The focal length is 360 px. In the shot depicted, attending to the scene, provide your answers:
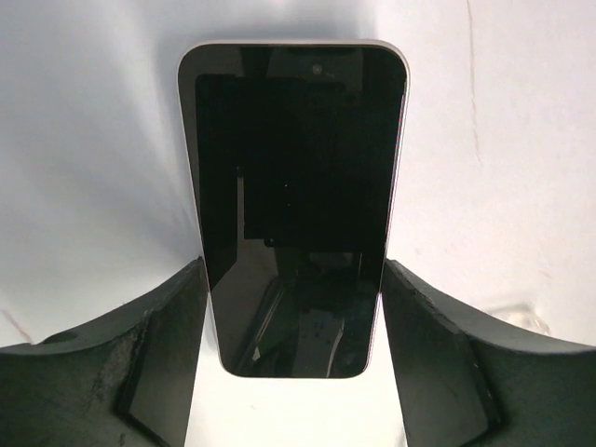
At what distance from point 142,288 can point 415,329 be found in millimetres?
109

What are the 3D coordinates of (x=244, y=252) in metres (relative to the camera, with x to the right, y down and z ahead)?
(-0.022, 0.010, 0.139)

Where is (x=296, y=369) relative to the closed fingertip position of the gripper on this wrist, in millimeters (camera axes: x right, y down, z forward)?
(0, 49, 21)

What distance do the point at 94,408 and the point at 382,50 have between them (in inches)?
4.45

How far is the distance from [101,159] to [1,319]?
0.267 feet

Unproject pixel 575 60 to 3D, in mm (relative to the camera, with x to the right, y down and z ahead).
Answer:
(109, -66, 144)

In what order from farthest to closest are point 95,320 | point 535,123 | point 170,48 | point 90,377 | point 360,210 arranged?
1. point 535,123
2. point 360,210
3. point 170,48
4. point 95,320
5. point 90,377

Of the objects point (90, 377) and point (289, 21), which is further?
point (289, 21)

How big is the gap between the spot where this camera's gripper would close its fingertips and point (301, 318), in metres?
0.023

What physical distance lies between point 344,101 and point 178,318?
8.4cm

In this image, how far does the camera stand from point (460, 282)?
0.196 m

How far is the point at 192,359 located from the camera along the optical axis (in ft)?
0.402

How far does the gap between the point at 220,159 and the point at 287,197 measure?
1.03 inches

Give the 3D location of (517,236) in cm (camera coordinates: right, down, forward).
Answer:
(11.2, 0.5, 18.7)

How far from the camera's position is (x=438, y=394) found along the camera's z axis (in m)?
0.091

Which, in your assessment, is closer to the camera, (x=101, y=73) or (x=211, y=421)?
(x=101, y=73)

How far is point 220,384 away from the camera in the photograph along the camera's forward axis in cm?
19.2

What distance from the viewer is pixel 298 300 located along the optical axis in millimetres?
151

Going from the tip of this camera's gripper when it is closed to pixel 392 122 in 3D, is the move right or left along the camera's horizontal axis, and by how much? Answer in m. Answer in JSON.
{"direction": "right", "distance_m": 0.032}

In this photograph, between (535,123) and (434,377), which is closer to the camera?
(434,377)

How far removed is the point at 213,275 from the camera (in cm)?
14.3

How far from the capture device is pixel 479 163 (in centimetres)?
15.8

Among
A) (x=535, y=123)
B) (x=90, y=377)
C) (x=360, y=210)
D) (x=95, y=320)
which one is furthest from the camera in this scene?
(x=535, y=123)

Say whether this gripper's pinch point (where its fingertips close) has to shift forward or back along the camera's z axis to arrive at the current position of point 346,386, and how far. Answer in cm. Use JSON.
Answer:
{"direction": "forward", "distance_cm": 7.1}

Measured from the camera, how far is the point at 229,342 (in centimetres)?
16.1

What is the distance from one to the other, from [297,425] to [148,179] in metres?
0.182

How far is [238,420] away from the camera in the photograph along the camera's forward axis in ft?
0.698
